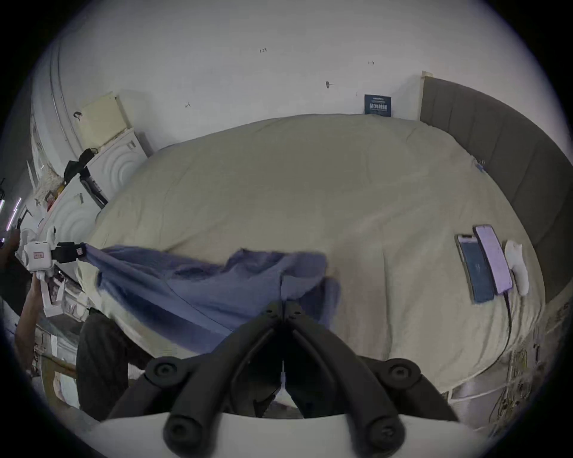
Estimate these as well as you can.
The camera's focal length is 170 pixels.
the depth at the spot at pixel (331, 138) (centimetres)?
54.2 centimetres
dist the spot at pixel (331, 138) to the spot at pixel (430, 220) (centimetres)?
43.8 centimetres
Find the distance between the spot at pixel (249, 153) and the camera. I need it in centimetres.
55.9 centimetres
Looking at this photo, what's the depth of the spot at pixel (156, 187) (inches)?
22.0 inches
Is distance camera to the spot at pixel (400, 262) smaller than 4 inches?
nope
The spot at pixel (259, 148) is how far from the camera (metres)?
0.577 metres
